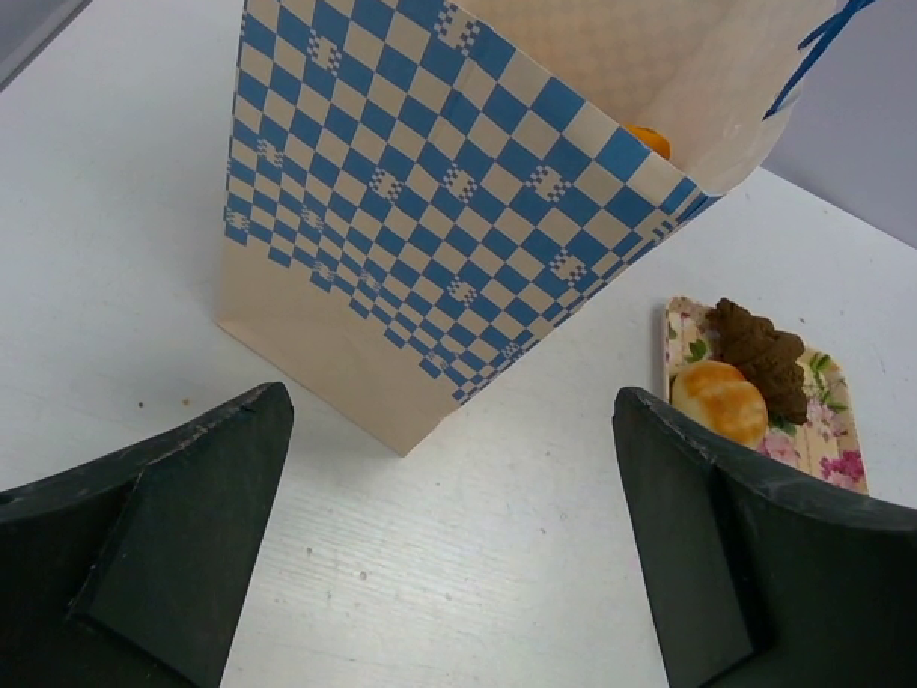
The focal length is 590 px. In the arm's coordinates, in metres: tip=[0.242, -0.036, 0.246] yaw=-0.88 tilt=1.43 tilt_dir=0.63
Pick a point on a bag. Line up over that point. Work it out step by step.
Bag: at (440, 184)
Going straight down, the gripper lands at: (298, 553)
Error right in the picture: about 0.000 m
Error up in the picture: about 0.087 m
Picture right, in the arm's axes = (cos(yaw), sin(yaw)) = (cos(-0.88), sin(-0.88)) = (0.637, -0.771)
Picture up, in the arm's axes = (-sin(yaw), cos(yaw)) = (0.771, 0.637)
Move = error right * picture right + error up * picture up = 0.000 * (0.637, -0.771) + 0.087 * (0.771, 0.637) = (0.067, 0.055) m
Goal = tip + move = (0.242, -0.036) + (0.067, 0.055) = (0.309, 0.019) m
Distance to move = sqrt(0.067^2 + 0.055^2) = 0.087 m
Lined up already (within 0.02 m)? 0.087 >= 0.02, so no
